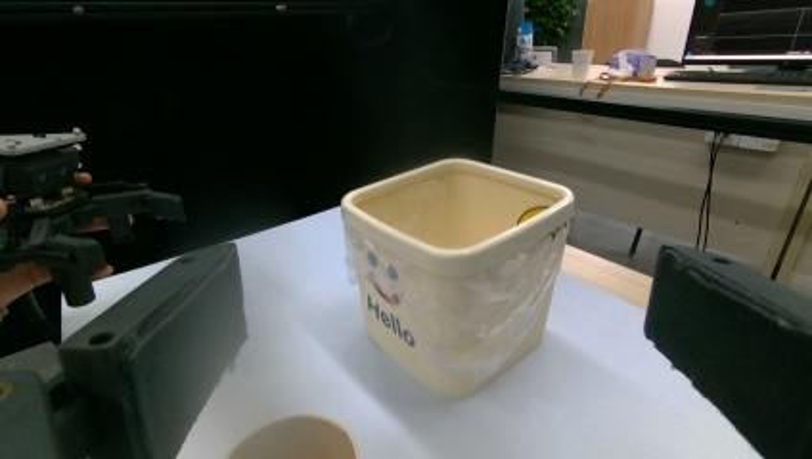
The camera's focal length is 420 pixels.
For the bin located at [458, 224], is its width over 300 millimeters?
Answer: No
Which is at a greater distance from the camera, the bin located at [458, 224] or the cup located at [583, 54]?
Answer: The cup
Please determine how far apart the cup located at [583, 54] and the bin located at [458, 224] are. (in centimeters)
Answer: 135.1 centimeters
